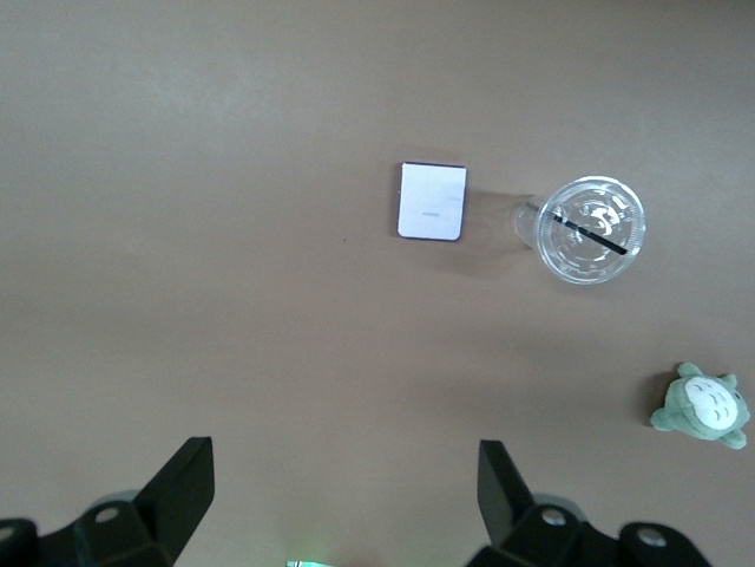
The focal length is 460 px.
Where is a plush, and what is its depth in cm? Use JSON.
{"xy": [706, 408], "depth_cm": 53.6}
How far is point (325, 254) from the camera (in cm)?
56.1
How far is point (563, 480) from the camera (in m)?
0.62
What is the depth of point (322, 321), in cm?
57.8
